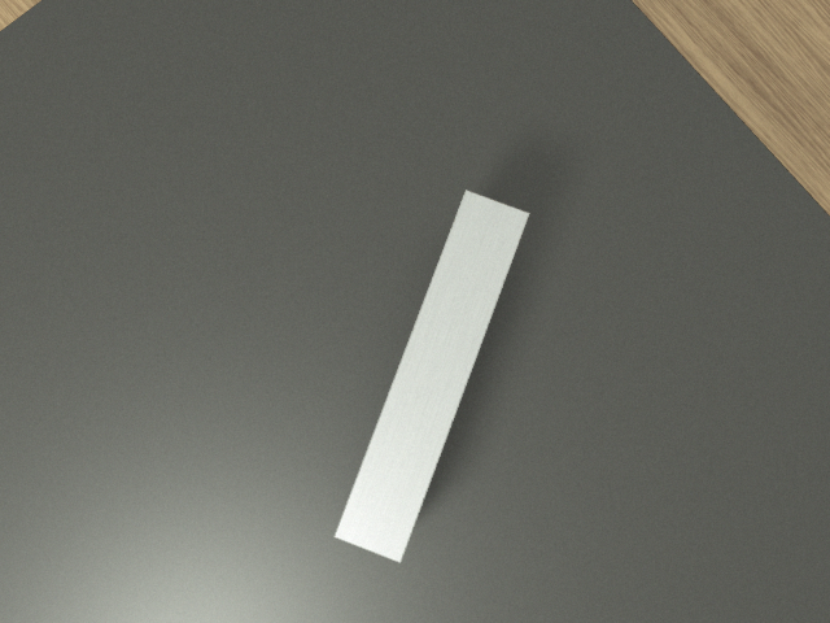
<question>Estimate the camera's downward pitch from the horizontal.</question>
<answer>83°</answer>
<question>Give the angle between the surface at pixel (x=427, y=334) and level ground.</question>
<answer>0°</answer>
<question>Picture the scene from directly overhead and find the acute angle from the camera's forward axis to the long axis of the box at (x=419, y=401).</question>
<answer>21°</answer>
